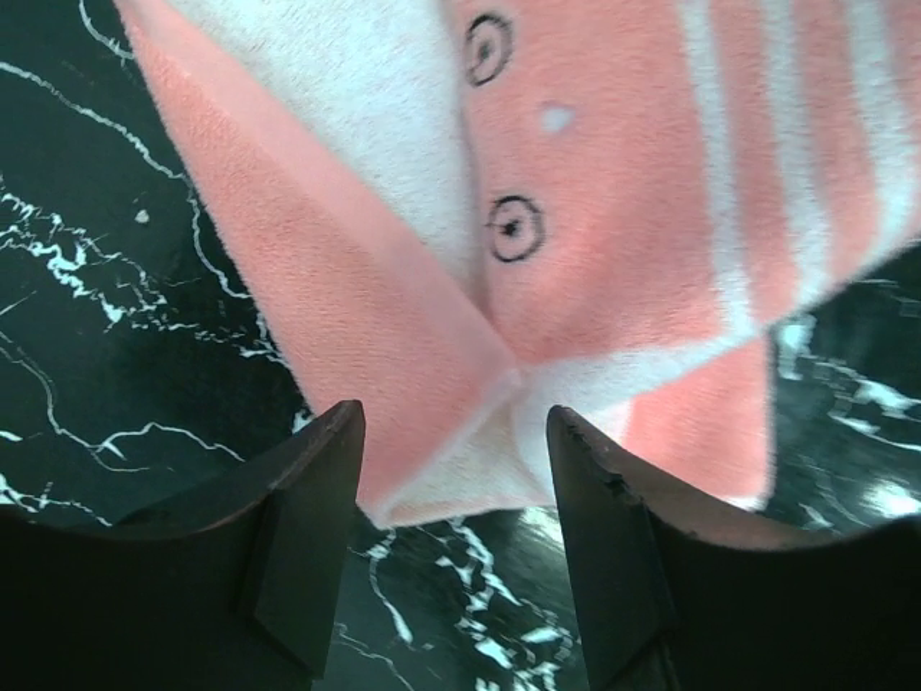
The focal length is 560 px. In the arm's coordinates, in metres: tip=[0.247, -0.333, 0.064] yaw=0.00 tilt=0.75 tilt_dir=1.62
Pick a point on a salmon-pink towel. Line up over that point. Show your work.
Salmon-pink towel: pixel (494, 212)
Spot straight below the gripper: (461, 398)
Offset right in the image ≈ 0.010 m
Offset up in the image ≈ 0.059 m
Image right, in the arm's axes = (cos(yaw), sin(yaw)) = (cos(0.00), sin(0.00)) = (1.000, 0.000)
Image up, in the arm's axes = (-sin(yaw), cos(yaw)) = (0.000, 1.000)
Move = offset right · image right + offset up · image up = 0.010 · (1.000, 0.000) + 0.059 · (0.000, 1.000) = (0.010, 0.059) m
Goal = tip + move = (0.247, -0.333) + (0.010, 0.059) = (0.257, -0.274) m
Length of the move = √(0.010² + 0.059²) = 0.060 m
Lined up to begin with (within 0.02 m)? 0.060 ≥ 0.02, so no
